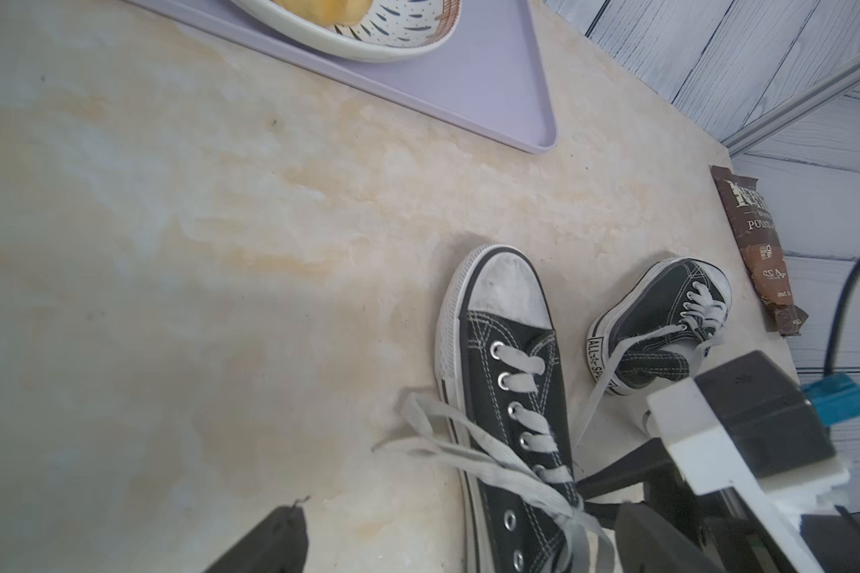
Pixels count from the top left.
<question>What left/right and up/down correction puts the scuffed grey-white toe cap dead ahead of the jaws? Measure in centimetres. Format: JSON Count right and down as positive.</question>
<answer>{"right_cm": 3.4, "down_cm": -0.8}</answer>
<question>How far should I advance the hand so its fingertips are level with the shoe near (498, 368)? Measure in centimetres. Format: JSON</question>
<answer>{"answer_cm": 9.2}</answer>
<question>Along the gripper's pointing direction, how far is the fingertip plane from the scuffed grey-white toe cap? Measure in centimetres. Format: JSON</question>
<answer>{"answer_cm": 12.9}</answer>
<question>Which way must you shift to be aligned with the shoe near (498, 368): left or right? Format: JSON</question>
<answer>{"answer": "right"}</answer>
